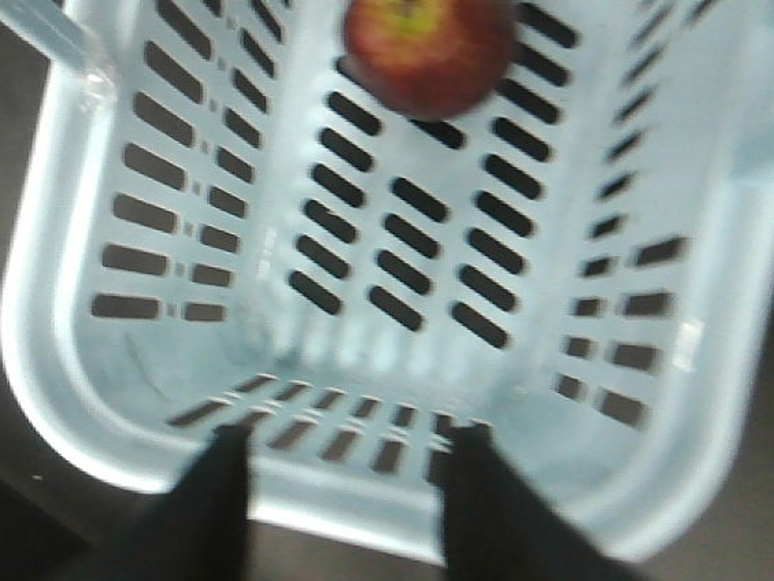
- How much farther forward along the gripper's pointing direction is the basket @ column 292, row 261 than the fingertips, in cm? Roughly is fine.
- 21 centimeters.
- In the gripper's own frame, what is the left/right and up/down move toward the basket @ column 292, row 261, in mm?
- Left by 24 millimeters; down by 24 millimeters.
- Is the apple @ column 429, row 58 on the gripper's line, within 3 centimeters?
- No.
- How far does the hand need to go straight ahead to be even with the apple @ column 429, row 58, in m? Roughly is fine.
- 0.18 meters.
